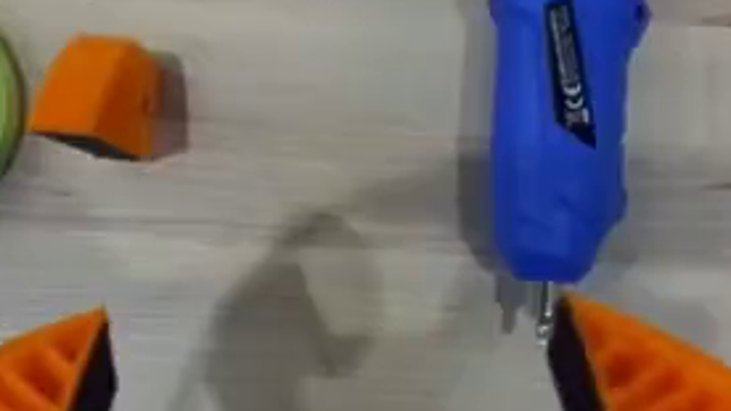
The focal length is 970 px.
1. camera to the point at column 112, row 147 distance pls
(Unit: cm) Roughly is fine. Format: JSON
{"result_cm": 32}
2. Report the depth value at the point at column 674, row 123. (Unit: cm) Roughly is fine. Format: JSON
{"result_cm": 38}
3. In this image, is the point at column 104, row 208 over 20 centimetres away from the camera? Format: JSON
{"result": true}
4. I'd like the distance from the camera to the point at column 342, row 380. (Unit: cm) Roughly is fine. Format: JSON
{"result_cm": 37}
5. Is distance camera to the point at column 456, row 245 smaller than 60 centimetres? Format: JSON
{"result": true}
